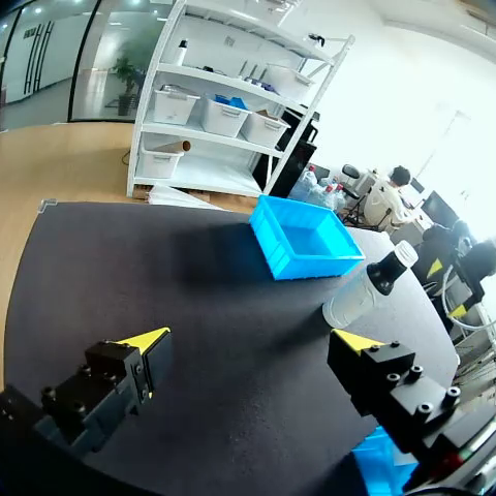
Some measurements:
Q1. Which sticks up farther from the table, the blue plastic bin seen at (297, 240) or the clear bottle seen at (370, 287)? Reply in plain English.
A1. It's the clear bottle.

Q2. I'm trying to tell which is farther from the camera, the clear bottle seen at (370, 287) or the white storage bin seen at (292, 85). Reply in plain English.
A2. The white storage bin sits farther back.

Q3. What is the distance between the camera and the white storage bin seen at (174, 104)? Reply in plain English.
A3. It's 105.1 cm away.

